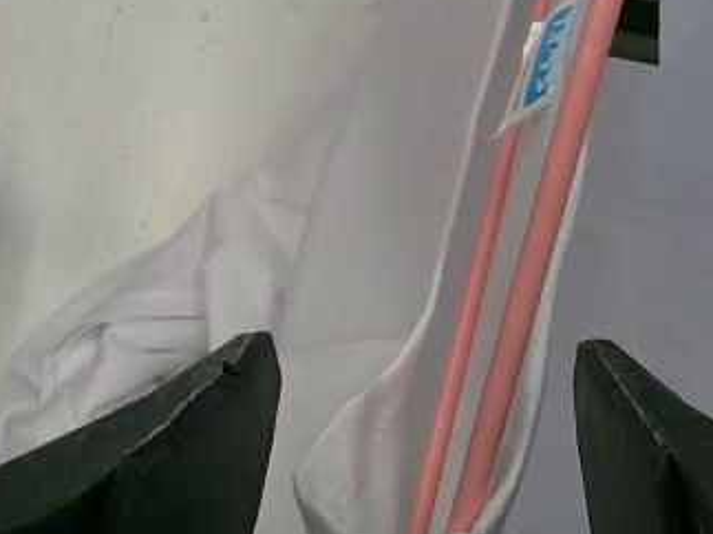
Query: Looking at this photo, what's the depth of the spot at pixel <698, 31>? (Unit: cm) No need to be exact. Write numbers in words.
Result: Fifty-four centimetres
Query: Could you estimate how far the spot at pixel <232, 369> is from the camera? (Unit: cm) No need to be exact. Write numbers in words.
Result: Thirteen centimetres
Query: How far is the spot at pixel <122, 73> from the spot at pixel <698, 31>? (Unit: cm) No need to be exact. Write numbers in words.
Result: Thirty-five centimetres
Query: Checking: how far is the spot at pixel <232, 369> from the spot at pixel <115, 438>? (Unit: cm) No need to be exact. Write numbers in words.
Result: Three centimetres
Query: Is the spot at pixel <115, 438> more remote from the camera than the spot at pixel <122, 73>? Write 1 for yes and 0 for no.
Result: 0
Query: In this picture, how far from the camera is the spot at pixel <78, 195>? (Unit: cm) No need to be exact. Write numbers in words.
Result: Forty-eight centimetres
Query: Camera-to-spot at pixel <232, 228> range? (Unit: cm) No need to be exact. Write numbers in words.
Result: Forty-six centimetres
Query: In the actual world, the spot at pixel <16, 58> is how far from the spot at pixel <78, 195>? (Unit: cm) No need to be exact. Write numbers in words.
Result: Nine centimetres
